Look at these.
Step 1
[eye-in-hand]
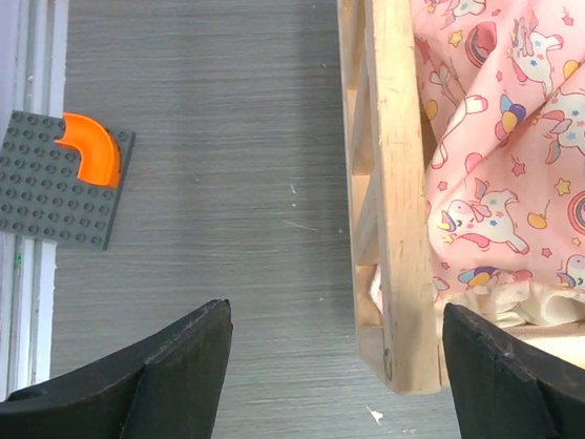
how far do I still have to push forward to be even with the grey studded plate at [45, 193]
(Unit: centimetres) 26.2 cm
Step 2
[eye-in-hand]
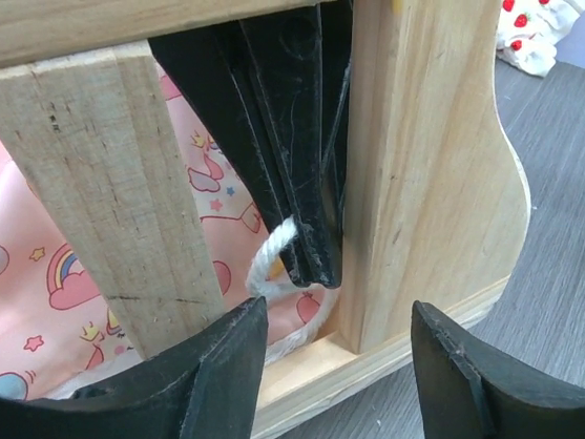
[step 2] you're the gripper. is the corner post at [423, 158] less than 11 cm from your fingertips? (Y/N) Y
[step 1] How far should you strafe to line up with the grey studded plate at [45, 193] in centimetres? 30.2 cm to the left
